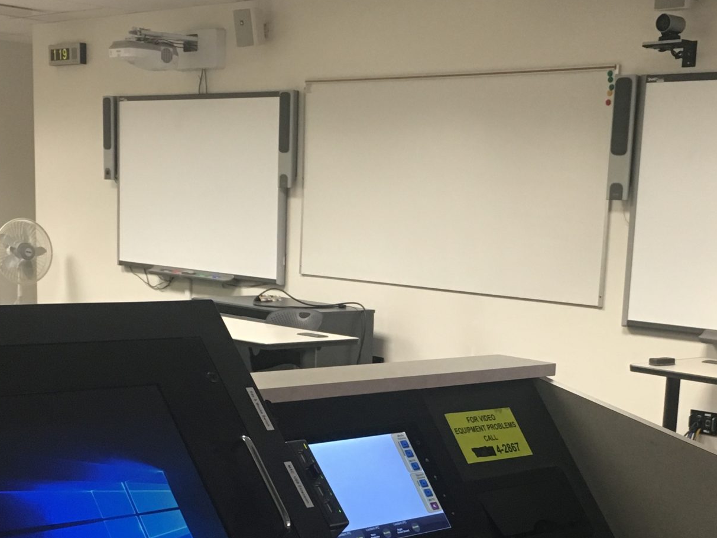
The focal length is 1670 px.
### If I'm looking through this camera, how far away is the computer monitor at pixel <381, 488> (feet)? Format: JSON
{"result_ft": 6.6}

